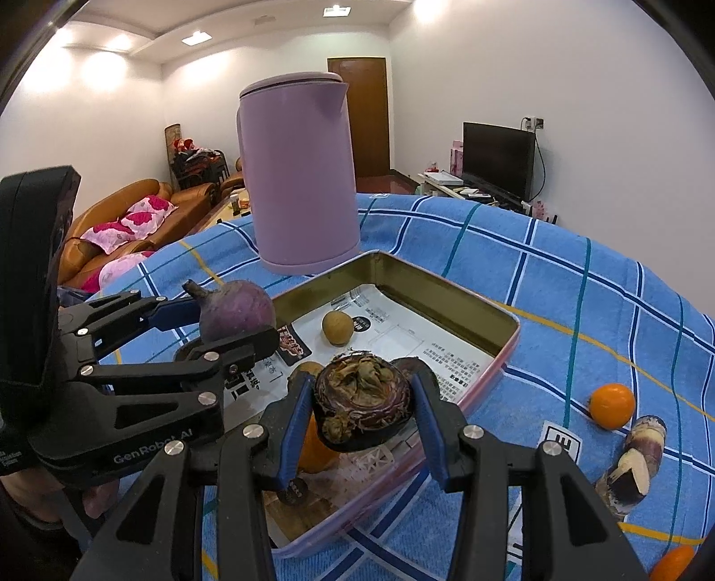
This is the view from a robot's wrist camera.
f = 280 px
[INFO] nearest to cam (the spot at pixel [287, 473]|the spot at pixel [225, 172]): The spot at pixel [287, 473].
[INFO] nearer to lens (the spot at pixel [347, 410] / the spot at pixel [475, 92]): The spot at pixel [347, 410].
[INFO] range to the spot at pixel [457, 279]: 28.3 cm.
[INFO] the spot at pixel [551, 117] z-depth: 100.0 cm.
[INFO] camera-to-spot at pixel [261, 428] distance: 7.4 cm.
